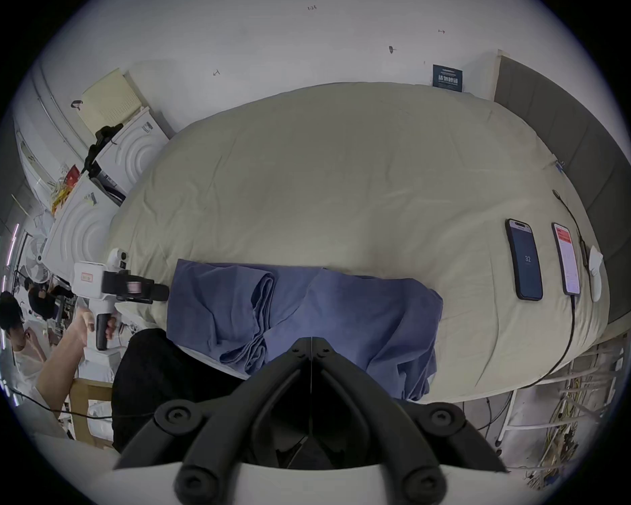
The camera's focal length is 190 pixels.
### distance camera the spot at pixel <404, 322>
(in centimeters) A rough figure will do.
Close to 17 centimeters.

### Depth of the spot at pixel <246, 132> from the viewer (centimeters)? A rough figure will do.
The camera is 55 centimeters from the spot at pixel <246, 132>.

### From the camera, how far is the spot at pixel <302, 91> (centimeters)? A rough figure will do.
I'd say 71 centimeters.

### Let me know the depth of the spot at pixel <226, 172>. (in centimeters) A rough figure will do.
Approximately 45 centimeters.

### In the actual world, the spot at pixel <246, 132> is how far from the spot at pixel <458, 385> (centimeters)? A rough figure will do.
About 82 centimeters apart.

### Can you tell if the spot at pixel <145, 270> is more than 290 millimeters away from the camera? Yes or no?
yes

